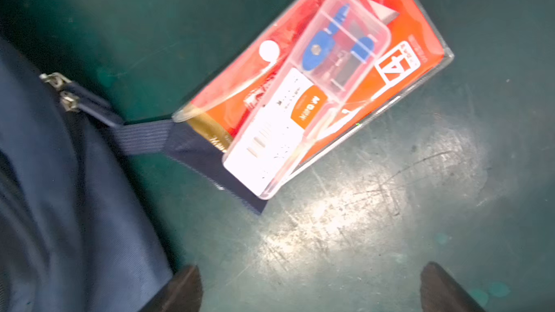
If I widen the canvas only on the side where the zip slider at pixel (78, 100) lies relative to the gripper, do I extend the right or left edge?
left

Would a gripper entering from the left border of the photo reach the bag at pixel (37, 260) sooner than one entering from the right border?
yes

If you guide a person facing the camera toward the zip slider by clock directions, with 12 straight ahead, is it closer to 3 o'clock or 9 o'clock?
3 o'clock

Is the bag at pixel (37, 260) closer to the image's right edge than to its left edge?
no

